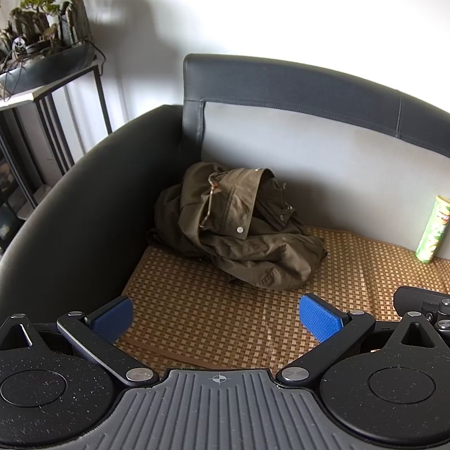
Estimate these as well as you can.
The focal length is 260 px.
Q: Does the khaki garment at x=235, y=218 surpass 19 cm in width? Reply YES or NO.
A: YES.
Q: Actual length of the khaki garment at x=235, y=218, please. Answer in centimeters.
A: 43.4
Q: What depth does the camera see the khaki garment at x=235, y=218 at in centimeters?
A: 57.4
